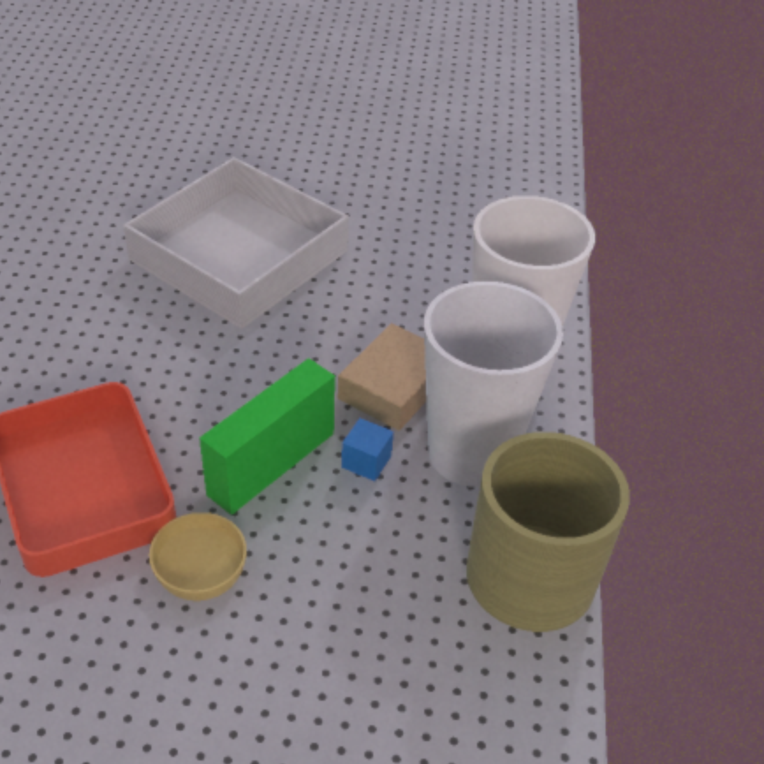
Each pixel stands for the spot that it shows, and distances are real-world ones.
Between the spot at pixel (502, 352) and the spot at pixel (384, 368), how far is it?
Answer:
7.6 cm
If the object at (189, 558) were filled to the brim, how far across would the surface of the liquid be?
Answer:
4.8 cm
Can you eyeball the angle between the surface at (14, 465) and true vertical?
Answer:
90°
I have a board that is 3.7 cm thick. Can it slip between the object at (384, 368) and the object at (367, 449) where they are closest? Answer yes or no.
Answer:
no
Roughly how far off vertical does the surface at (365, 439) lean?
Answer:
90°
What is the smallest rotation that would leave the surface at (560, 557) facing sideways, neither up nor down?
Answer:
0°
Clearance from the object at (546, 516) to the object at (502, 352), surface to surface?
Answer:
2.1 cm
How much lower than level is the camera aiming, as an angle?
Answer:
45°
